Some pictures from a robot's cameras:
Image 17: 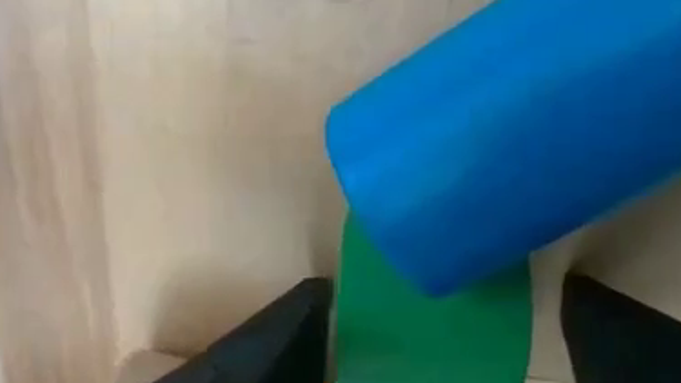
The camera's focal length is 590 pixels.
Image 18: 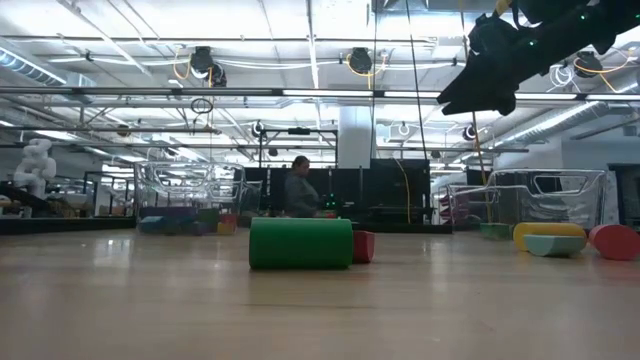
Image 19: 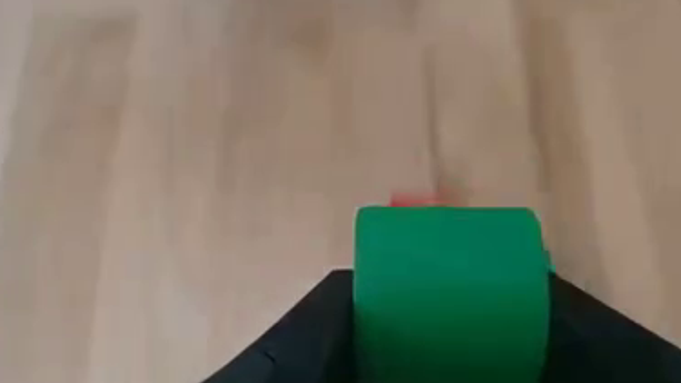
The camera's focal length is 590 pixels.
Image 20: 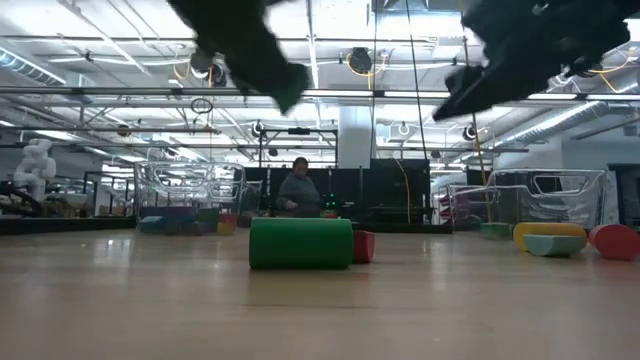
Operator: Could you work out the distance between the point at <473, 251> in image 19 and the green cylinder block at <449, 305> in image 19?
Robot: 10 millimetres
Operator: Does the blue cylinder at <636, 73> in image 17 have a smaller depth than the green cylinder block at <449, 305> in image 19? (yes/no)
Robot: yes
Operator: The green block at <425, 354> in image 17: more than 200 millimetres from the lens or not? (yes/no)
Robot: no
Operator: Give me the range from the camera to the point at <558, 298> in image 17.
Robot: 102 millimetres
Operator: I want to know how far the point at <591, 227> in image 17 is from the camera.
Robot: 94 millimetres
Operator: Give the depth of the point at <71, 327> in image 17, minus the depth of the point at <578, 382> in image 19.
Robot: 43 millimetres
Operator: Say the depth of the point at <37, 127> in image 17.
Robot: 99 millimetres
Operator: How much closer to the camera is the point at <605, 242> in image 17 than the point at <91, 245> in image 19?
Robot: 154 millimetres
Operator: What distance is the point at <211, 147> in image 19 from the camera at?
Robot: 265 millimetres
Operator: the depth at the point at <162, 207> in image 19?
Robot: 254 millimetres
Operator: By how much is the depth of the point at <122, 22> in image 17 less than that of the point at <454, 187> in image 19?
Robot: 168 millimetres
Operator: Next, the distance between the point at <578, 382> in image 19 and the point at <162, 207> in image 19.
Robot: 207 millimetres
